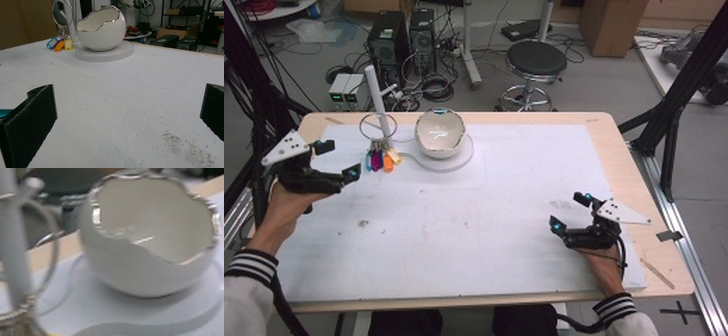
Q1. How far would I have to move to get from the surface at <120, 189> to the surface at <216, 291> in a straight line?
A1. Approx. 14.2 centimetres

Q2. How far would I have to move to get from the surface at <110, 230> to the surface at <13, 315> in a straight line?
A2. Approx. 14.2 centimetres

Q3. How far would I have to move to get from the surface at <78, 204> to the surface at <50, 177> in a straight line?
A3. Approx. 18.1 centimetres

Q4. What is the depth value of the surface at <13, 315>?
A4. Approx. 26.4 centimetres

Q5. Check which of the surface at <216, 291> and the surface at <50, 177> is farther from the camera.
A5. The surface at <50, 177>

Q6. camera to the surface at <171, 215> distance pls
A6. Approx. 37.8 centimetres

